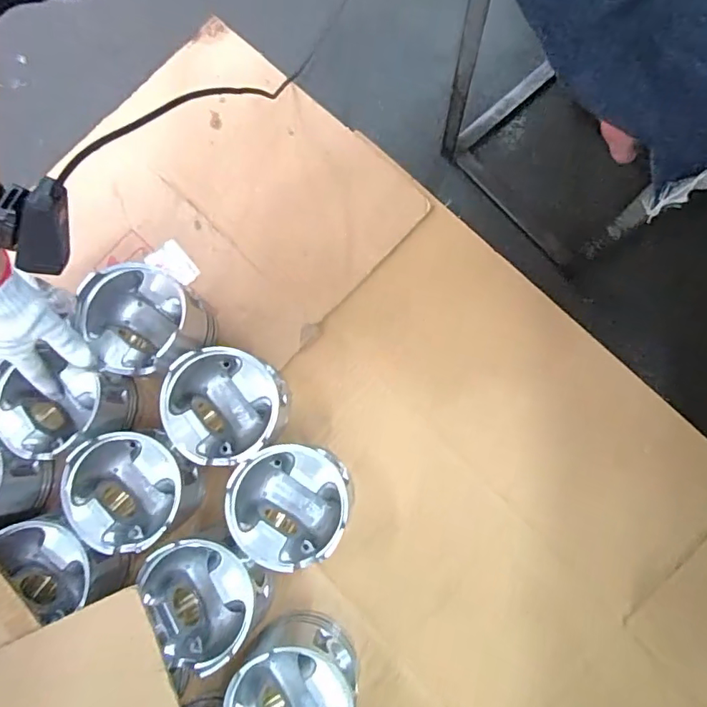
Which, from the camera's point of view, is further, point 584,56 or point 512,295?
point 512,295

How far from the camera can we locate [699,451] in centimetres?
51.5

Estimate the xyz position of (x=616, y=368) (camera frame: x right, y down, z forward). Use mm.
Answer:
(279, 16, 535)

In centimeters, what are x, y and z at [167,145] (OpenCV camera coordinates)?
(-23.1, -25.8, 62.5)

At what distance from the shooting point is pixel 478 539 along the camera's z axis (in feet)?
1.746

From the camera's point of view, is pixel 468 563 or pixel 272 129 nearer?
pixel 468 563

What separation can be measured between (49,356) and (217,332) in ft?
0.552

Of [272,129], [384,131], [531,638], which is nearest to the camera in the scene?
[531,638]

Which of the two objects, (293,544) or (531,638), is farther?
(531,638)

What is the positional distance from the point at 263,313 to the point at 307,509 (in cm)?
22.2

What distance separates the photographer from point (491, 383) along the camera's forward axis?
1.841ft

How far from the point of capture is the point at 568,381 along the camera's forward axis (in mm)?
546

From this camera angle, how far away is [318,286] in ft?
1.906

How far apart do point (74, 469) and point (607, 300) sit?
2.189 ft

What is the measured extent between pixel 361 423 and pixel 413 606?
19.6 centimetres

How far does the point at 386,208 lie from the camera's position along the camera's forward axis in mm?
584

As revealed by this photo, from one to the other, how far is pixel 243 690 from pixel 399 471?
24.5 cm

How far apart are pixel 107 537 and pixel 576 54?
54.3 cm

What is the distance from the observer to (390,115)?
754 mm

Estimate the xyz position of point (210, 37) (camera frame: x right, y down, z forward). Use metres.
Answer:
(-0.182, -0.404, 0.644)

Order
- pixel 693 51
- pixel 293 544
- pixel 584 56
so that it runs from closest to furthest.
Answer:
pixel 693 51, pixel 584 56, pixel 293 544

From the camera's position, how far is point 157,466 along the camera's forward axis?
0.475m

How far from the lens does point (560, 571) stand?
20.54 inches
